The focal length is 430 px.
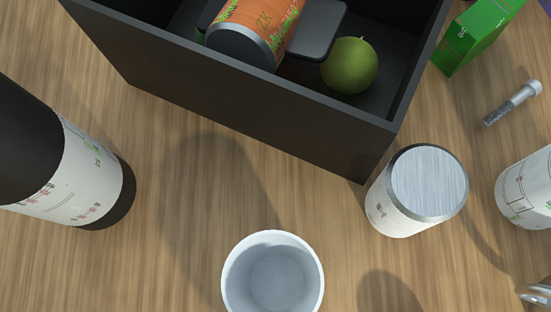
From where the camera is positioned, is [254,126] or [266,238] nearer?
[266,238]

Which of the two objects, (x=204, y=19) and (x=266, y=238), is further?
(x=204, y=19)

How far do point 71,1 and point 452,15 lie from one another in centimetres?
41.9

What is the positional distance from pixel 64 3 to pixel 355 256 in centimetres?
36.0

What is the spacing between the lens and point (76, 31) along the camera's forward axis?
1.786 feet

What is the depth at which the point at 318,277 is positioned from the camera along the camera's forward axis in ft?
1.22

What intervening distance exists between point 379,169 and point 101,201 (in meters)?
0.29

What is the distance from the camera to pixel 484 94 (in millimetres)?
493

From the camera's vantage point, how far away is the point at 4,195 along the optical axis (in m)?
0.30

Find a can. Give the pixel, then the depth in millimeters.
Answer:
(416, 190), 344 millimeters

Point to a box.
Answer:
(473, 33)

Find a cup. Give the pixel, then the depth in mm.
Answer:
(272, 275), 445 mm

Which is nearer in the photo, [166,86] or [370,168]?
[370,168]

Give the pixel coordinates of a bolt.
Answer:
(512, 103)

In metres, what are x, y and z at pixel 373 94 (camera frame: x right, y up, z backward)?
(0.113, 0.070, -0.497)

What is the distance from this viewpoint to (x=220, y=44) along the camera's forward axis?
1.323 ft

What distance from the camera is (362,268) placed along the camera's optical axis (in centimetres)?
44.6

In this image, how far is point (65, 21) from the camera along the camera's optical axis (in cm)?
54.9

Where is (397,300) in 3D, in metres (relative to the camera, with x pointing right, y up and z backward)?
(0.122, -0.145, -0.436)

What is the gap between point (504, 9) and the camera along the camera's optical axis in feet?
1.41

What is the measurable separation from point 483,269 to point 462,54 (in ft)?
0.73
